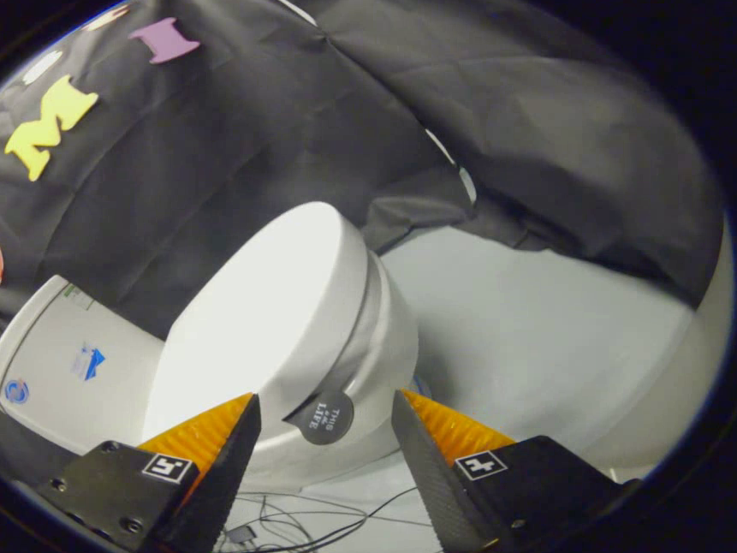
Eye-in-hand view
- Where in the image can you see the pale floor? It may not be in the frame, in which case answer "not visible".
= [545, 335]
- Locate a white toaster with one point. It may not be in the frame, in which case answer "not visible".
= not visible
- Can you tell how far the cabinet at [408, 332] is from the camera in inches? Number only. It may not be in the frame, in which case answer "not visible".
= not visible
